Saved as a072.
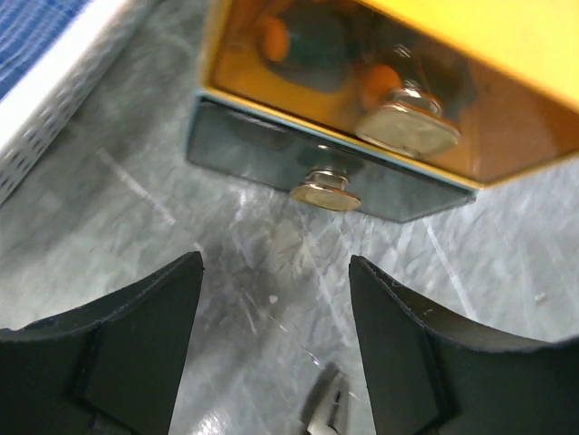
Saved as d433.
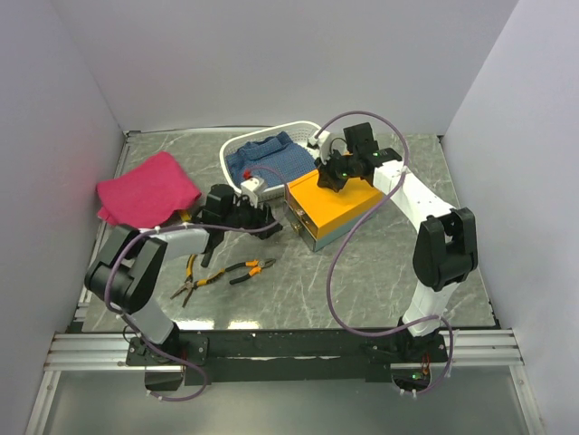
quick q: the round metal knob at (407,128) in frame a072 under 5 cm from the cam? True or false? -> False
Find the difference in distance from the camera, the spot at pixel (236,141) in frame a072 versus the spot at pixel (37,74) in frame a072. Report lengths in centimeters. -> About 6.5 cm
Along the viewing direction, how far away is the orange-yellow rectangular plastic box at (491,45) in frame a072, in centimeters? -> About 11.4 cm
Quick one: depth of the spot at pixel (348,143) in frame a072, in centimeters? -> About 17.5 cm
